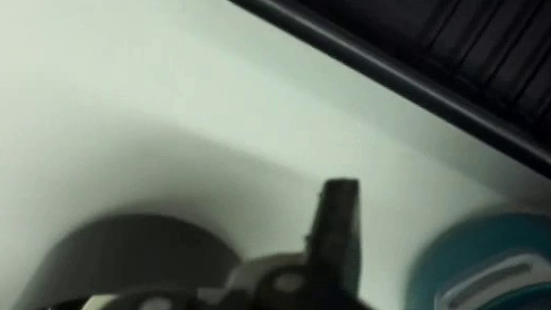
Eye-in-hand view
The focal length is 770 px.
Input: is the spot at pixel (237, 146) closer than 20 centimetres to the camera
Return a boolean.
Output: false
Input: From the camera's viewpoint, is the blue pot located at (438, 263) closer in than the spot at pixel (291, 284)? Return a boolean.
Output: false
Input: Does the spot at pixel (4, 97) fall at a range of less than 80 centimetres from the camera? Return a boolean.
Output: true
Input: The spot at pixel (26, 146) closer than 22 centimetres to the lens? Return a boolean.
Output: false
